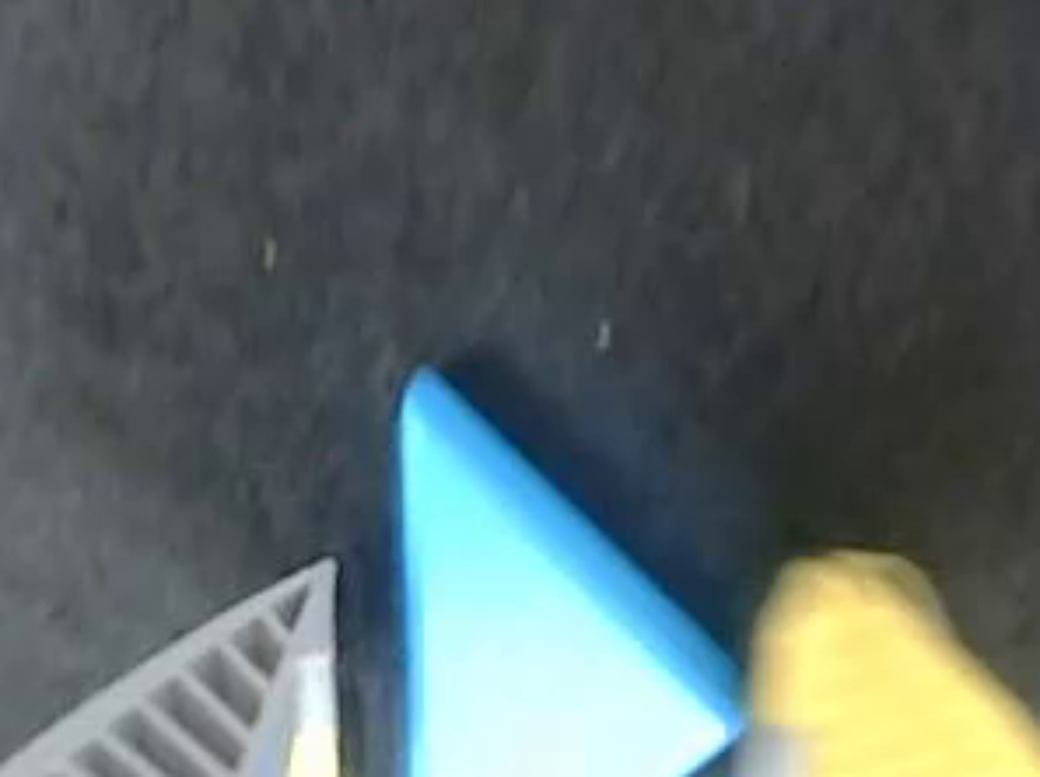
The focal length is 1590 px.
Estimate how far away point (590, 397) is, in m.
0.097
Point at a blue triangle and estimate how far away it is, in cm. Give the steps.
Position in the image: (509, 684)
Edges: (400, 673), (737, 673)
Size in the image = 737 - 400 = 337 px
Physical size ~ 2.2 cm
Depth = focal length * physical size / size in the image = 1590 * 2.2 / 337 = 10.4 cm
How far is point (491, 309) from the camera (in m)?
0.096
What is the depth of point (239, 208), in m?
0.095
